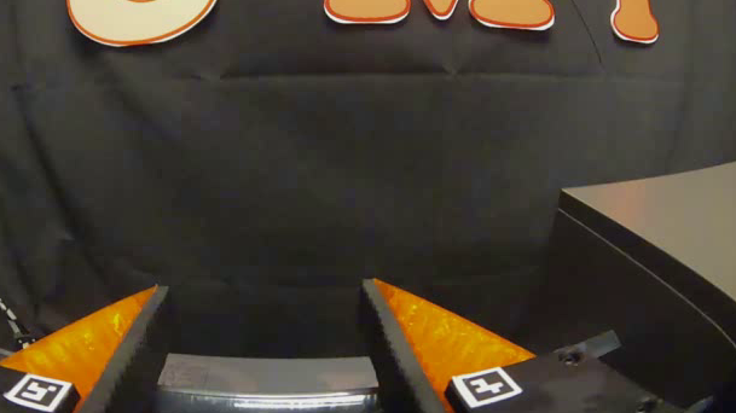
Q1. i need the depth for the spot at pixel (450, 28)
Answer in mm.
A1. Approx. 518mm

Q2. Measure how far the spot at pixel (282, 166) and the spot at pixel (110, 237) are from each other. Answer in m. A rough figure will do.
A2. Approx. 0.37m

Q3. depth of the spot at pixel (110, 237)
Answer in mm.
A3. Approx. 618mm

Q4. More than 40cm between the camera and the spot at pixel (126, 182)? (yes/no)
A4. Yes

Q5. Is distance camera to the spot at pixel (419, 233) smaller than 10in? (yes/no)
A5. No

